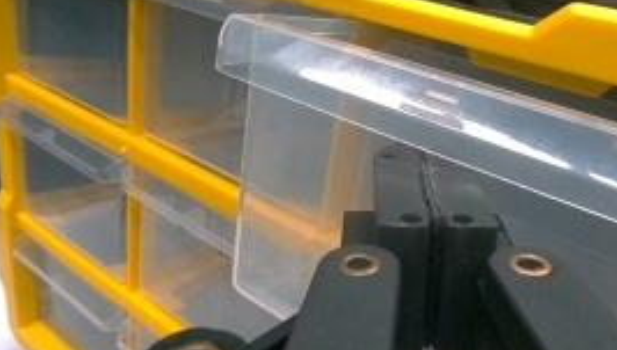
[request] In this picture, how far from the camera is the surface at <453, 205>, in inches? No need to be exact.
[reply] 3 inches or so.
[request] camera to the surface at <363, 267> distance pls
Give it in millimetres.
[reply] Maybe 75 millimetres.
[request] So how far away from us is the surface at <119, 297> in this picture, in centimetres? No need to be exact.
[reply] Estimated at 31 centimetres.
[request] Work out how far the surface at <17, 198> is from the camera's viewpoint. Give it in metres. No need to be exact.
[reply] Close to 0.36 metres.
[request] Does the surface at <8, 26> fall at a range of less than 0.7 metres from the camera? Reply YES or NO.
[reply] YES
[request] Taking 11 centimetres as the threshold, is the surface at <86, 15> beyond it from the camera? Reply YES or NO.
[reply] YES
